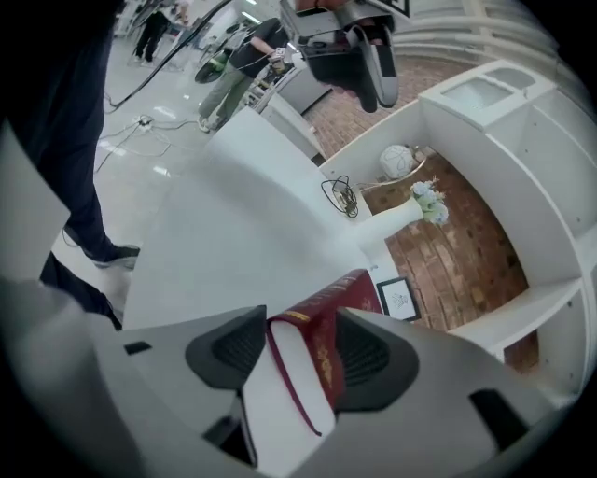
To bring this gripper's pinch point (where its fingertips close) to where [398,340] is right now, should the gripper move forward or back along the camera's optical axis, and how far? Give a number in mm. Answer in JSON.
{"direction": "back", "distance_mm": 61}

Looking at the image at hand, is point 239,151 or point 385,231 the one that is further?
point 385,231

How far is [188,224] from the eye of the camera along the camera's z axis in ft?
0.413

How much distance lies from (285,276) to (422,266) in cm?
55.0

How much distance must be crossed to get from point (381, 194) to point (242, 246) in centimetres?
72.9

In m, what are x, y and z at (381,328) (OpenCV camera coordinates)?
(0.039, 0.044, 0.057)

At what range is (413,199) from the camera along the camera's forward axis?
14.42 inches

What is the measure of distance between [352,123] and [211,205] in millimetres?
1398

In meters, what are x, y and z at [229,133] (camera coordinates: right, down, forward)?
(-0.148, -0.216, 0.231)

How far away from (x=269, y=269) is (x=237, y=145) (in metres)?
0.247

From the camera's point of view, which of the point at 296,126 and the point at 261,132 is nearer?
the point at 261,132

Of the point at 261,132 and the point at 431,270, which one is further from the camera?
the point at 431,270

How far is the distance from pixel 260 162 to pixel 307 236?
0.180 m

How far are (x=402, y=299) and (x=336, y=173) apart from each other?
0.560 meters

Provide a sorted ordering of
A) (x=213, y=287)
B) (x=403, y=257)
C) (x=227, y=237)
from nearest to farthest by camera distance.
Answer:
(x=213, y=287), (x=227, y=237), (x=403, y=257)

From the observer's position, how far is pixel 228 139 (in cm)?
22.3

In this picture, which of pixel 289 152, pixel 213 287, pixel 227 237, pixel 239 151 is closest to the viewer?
pixel 213 287

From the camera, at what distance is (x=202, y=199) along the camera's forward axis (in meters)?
0.148

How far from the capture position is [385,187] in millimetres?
646

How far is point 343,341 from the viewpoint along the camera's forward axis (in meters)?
0.075

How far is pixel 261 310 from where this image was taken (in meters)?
0.089

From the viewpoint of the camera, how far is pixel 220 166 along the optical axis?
0.612 ft

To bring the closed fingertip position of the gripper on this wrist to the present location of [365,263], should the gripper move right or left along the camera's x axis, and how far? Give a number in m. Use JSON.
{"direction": "right", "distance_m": 0.228}

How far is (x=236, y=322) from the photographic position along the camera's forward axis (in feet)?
0.214

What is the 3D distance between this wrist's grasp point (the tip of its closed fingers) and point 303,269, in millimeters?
114

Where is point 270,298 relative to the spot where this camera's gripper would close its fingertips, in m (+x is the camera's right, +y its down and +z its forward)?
(-0.030, 0.017, 0.052)

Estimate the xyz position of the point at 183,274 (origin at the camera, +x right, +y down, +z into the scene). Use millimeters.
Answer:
(-107, 32, 105)
